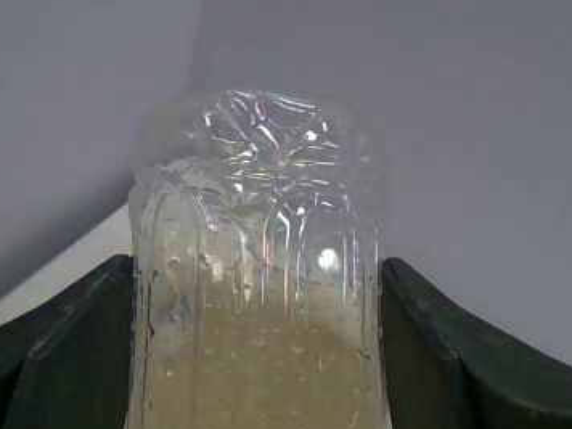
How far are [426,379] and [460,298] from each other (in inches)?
24.56

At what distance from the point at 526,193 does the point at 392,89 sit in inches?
6.21

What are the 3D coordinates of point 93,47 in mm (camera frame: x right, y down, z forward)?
(-170, -148, 551)

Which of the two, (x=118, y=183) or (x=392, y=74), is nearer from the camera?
(x=392, y=74)

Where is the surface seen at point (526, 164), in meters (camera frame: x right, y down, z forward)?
(0.217, -0.045, 0.565)

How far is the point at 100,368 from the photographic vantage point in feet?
0.368

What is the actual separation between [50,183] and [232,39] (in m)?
0.241

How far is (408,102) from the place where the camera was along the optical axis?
1.955 feet

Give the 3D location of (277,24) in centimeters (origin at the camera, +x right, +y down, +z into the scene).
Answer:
(-0.9, -19.1, 62.9)

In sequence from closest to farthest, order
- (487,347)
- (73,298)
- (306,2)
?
(487,347), (73,298), (306,2)

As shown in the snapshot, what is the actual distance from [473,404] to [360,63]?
0.555m

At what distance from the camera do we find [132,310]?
0.449 feet

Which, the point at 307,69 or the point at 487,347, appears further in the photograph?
the point at 307,69

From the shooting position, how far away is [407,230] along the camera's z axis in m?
0.681

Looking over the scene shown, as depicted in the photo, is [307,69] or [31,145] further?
[307,69]

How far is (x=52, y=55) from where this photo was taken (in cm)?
50.9

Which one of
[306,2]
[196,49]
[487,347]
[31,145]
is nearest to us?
[487,347]

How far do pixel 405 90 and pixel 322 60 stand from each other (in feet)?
0.300

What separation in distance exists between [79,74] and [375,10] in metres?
0.270

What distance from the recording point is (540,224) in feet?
1.934

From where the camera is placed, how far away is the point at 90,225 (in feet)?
2.359

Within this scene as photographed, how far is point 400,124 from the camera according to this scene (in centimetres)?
61.4

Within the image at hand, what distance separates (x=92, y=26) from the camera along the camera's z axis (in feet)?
1.748
